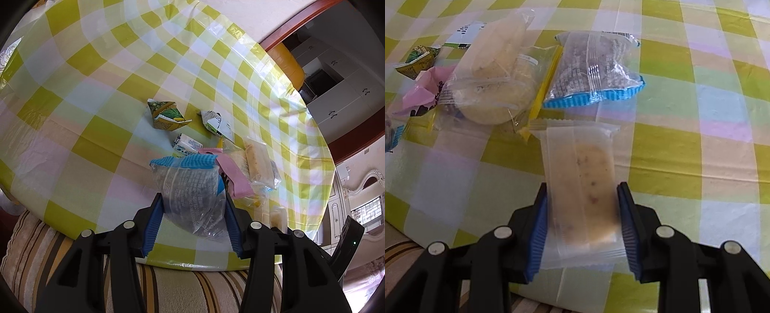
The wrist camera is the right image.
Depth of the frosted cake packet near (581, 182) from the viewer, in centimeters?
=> 11.2 centimeters
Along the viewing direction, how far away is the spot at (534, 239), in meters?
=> 0.082 meters
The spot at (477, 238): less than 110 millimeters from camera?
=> nope
